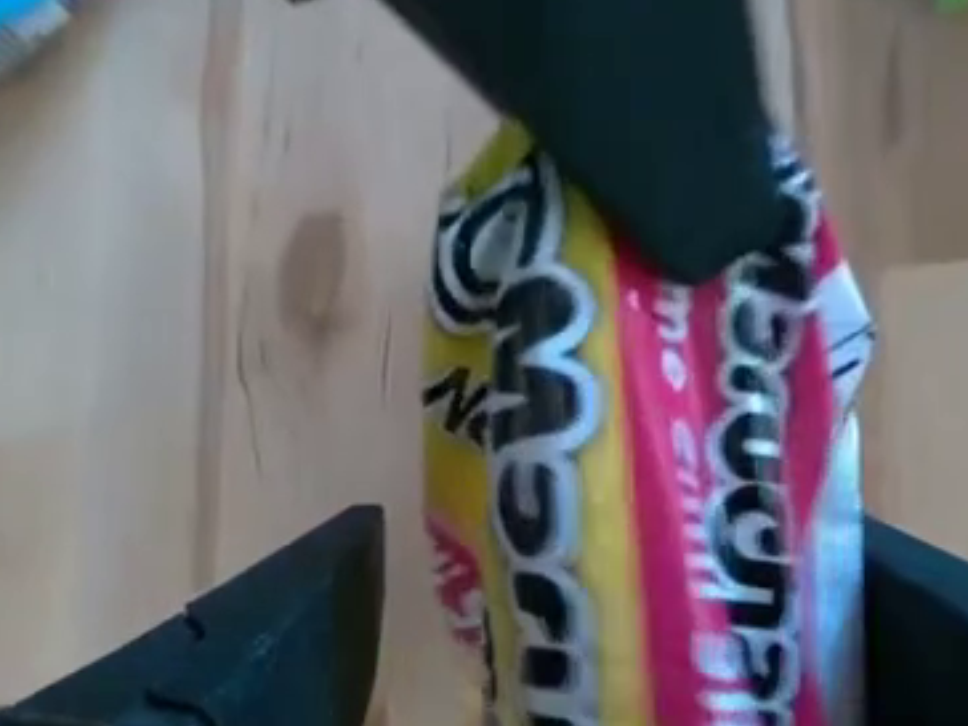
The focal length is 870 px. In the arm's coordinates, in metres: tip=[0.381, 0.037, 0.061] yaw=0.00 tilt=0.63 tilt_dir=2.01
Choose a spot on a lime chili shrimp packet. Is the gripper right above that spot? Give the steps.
Lime chili shrimp packet: at (647, 509)
Going straight down, the gripper lands at: (602, 535)
Error right in the image ≈ 0.012 m
Error up in the image ≈ 0.000 m
Image right, in the arm's axes = (cos(yaw), sin(yaw)) = (cos(0.00), sin(0.00)) = (1.000, 0.000)
Image up, in the arm's axes = (-sin(yaw), cos(yaw)) = (0.000, 1.000)
Move = error right · image right + error up · image up = 0.012 · (1.000, 0.000) + 0.000 · (0.000, 1.000) = (0.012, 0.000) m
New position = tip + move = (0.381, 0.037) + (0.012, 0.000) = (0.393, 0.037) m
Length of the move = √(0.012² + 0.000²) = 0.012 m
Lined up (within 0.02 m)? 0.012 < 0.02, so yes
